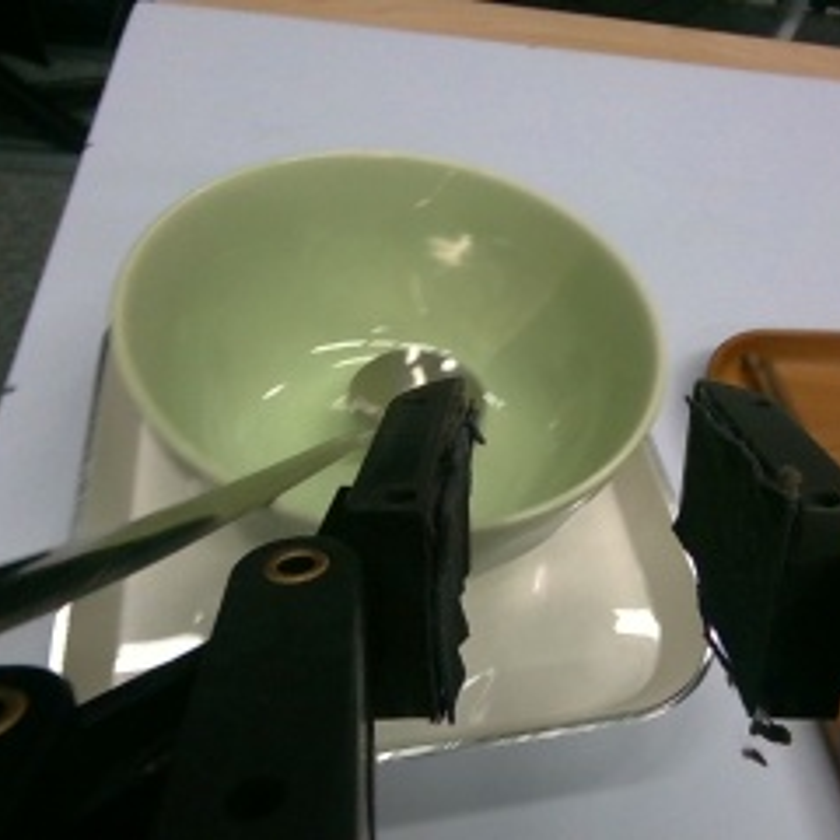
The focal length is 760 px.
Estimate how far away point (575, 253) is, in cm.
20.3
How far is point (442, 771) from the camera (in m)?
0.172
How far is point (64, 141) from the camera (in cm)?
117.3
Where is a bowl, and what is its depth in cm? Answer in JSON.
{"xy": [334, 257], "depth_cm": 21.2}
